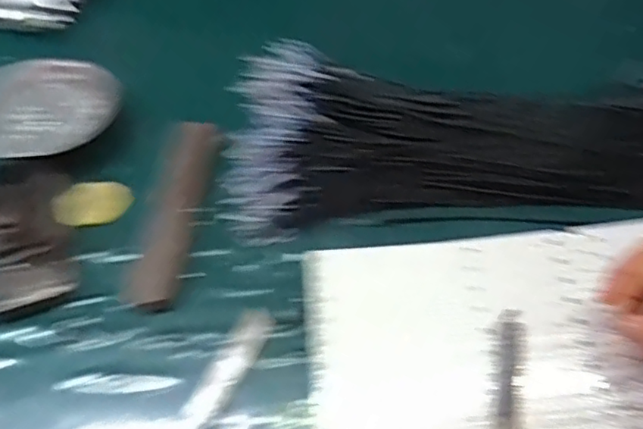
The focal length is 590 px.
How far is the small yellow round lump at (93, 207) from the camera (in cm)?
54.3
